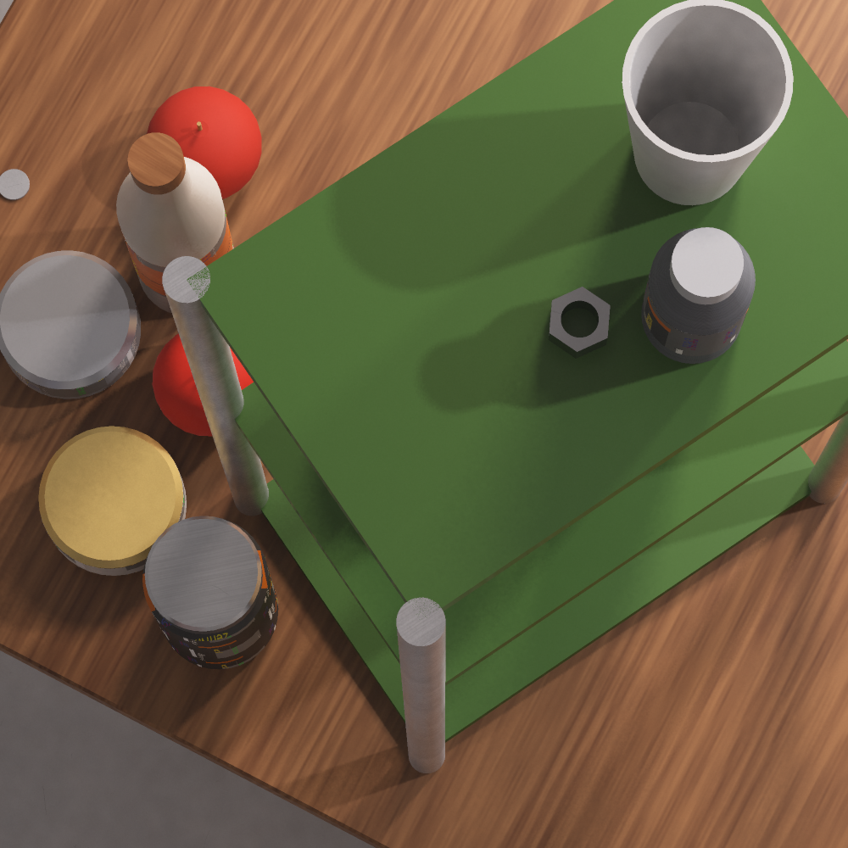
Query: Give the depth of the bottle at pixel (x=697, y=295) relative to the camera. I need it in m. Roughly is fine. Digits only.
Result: 1.4
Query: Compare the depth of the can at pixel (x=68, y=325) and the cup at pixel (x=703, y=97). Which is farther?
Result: can
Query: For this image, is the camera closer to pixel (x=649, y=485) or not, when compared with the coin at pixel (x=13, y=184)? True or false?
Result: True.
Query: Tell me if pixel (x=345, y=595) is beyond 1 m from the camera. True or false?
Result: True.
